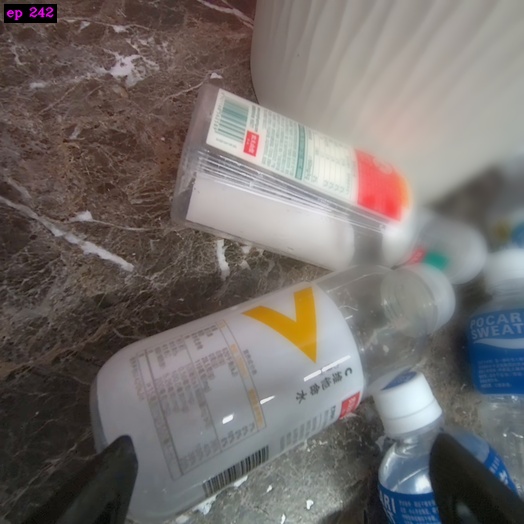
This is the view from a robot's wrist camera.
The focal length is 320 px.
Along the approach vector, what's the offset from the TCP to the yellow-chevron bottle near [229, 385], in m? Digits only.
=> 0.026
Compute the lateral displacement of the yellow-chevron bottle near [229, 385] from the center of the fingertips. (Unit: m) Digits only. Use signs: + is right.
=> -0.018
